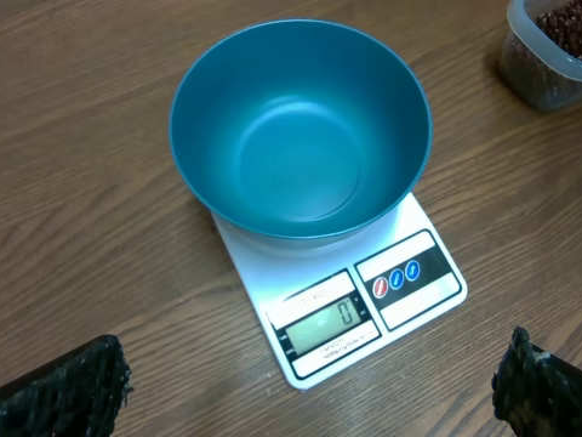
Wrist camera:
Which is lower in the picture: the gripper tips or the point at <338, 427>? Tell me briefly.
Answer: The point at <338, 427> is lower in the picture.
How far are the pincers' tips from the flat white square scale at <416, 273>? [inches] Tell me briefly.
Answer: About 8.6 inches from the flat white square scale at <416, 273>.
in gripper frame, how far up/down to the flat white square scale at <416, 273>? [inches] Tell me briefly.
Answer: You'd move 3.8 inches down.
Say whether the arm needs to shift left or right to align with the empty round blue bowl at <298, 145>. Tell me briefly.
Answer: Should be left.
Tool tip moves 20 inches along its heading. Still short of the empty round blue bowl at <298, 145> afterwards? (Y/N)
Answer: N
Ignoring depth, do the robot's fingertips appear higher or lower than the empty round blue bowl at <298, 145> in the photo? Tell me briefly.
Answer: The robot's fingertips are lower in the photo.
